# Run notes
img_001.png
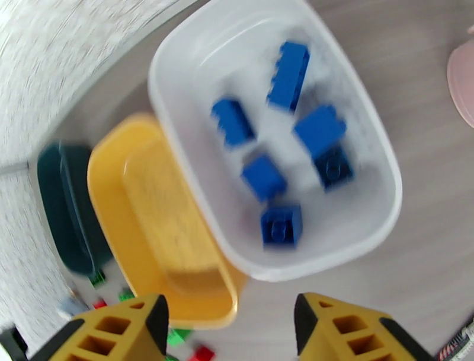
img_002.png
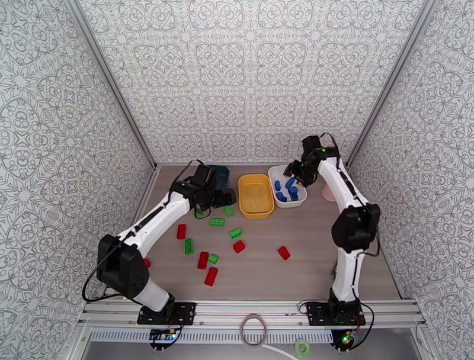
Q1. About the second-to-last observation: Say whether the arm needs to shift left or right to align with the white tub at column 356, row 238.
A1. right

